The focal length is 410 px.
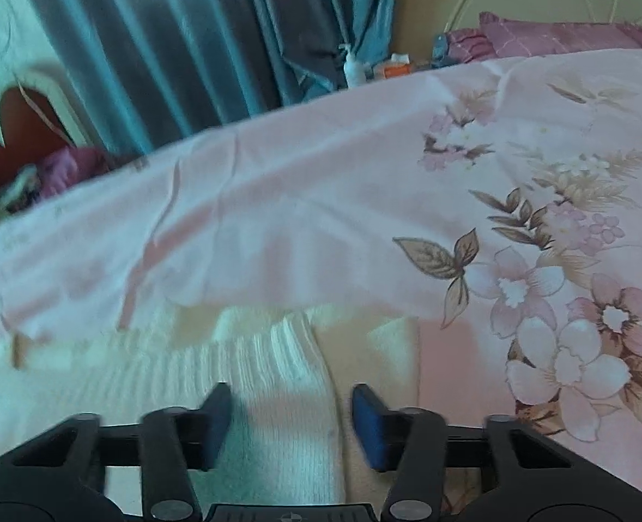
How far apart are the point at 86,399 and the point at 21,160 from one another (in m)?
1.794

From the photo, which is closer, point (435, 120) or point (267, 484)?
point (267, 484)

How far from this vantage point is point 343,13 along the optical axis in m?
1.210

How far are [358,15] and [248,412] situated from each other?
1398mm

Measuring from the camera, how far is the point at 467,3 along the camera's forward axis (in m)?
1.178

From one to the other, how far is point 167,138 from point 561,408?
1583 millimetres

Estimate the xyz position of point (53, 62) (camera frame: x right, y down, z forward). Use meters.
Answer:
(-1.040, -0.825, 1.215)

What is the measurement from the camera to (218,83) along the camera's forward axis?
1.358m

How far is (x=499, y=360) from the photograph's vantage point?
0.168 metres

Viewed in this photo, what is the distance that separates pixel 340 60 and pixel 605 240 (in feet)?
4.266

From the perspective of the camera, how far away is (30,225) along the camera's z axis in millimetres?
390

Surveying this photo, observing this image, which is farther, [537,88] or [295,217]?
[537,88]

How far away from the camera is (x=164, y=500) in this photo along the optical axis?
55 mm

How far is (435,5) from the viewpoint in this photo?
119.0cm

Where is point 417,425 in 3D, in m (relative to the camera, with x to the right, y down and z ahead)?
(0.023, 0.038, 0.087)

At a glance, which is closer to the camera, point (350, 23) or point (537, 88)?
point (537, 88)

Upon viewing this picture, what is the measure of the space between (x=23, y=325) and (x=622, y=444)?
40.4 cm

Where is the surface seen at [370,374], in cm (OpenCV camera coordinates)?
(2.2, 4.9, 17.2)

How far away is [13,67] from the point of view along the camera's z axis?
3.883 feet

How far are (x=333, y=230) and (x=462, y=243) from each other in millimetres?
80

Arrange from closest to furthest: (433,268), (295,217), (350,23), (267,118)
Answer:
1. (433,268)
2. (295,217)
3. (267,118)
4. (350,23)

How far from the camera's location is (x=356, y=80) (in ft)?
4.057

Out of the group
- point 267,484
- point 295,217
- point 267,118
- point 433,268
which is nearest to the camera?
point 267,484
